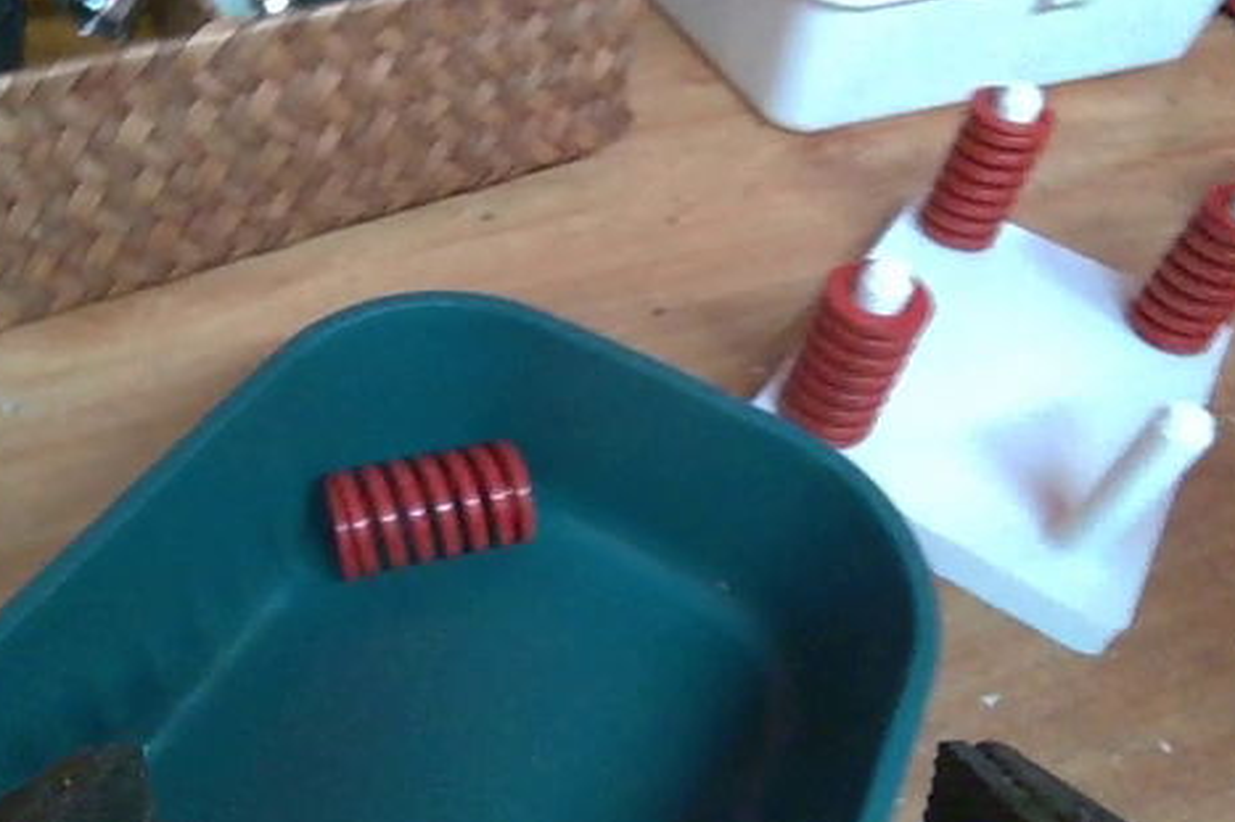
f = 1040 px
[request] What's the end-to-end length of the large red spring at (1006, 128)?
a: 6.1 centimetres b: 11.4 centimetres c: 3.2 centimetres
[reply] a
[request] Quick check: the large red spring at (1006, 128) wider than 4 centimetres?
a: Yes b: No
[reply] b
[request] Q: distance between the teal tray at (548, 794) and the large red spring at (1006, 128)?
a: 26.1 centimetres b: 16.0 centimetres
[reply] a
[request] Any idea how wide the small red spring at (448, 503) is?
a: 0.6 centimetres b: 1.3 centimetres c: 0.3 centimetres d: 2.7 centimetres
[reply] d
